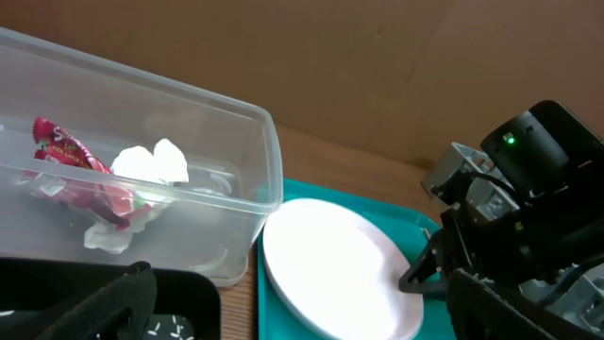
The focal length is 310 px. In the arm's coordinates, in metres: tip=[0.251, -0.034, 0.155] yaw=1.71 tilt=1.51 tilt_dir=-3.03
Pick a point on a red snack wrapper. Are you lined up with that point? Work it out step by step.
Red snack wrapper: at (63, 150)
Spot straight below the gripper: below the picture
Error right in the picture ≈ -0.175 m
Error up in the picture ≈ 0.169 m
Picture right, in the arm's axes = (cos(yaw), sin(yaw)) = (cos(1.71), sin(1.71)) = (-0.139, 0.990)
Picture up, in the arm's axes = (-sin(yaw), cos(yaw)) = (-0.990, -0.139)
Move = error right × picture right + error up × picture up = -0.175 × (-0.139, 0.990) + 0.169 × (-0.990, -0.139) = (-0.143, -0.197) m
New position = tip + move = (0.251, -0.034) + (-0.143, -0.197) = (0.108, -0.231) m
Length of the move = √((-0.143)² + (-0.197)²) = 0.243 m
Lined up (within 0.02 m)? 0.243 ≥ 0.02, so no
